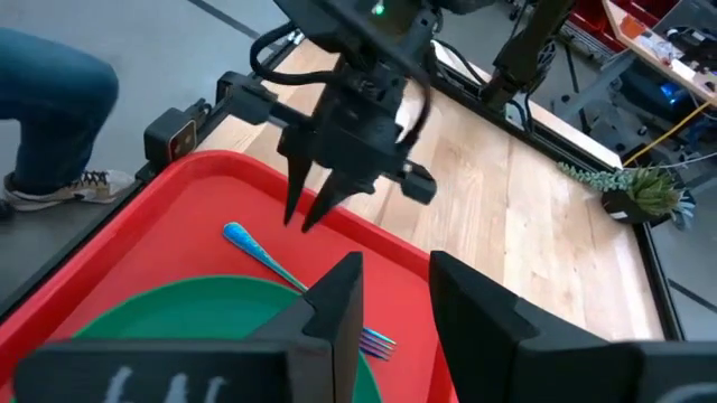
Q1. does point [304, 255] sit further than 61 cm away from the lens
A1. no

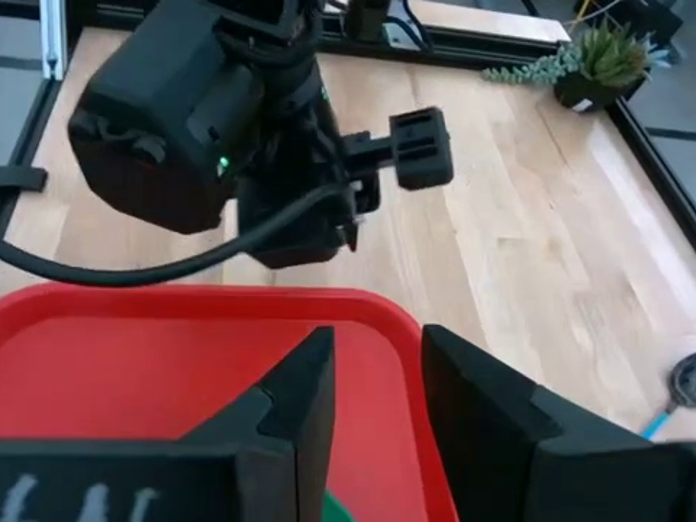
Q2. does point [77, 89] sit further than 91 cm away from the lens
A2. no

